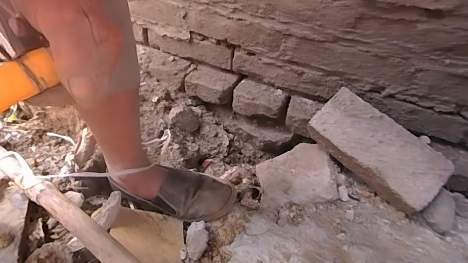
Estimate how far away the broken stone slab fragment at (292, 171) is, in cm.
58.0
